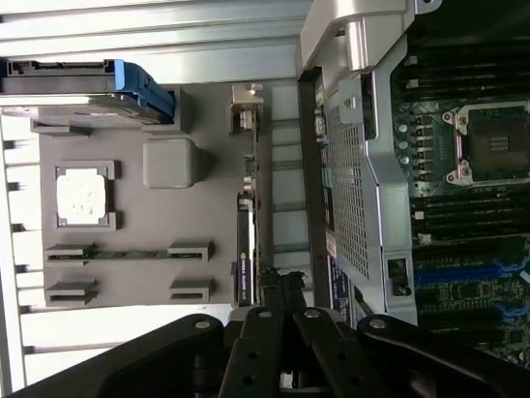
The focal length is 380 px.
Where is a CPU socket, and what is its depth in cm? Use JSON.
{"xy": [502, 137], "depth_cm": 34.7}
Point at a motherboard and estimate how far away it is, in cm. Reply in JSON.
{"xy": [480, 111], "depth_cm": 34.6}
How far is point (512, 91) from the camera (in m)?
0.346
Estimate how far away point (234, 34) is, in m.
0.363
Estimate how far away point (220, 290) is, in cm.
36.2
